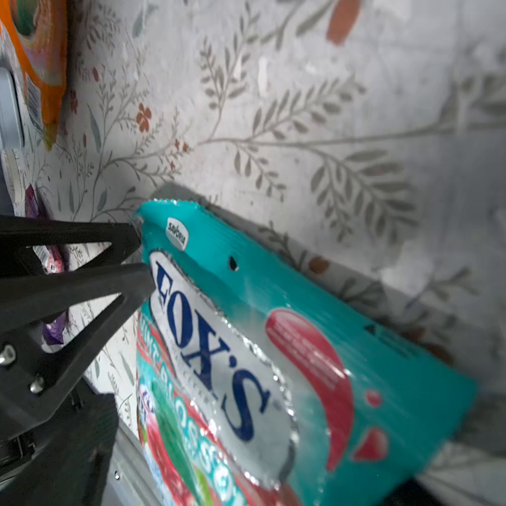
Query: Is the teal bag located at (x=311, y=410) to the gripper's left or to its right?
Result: right
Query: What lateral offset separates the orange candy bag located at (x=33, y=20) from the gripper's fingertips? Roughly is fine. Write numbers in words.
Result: left: eleven centimetres
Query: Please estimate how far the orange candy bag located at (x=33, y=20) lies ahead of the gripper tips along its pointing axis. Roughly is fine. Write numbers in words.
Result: thirteen centimetres
